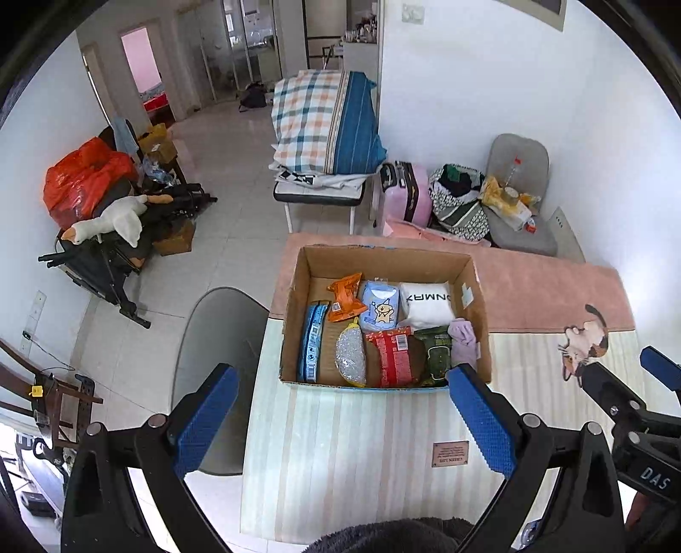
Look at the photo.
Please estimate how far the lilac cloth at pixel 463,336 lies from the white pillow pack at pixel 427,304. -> 0.093 m.
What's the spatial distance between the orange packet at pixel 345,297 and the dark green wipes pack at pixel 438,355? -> 0.198 m.
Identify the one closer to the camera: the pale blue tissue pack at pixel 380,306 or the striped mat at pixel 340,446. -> The striped mat.
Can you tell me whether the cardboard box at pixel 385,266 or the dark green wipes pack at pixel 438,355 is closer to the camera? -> The dark green wipes pack.
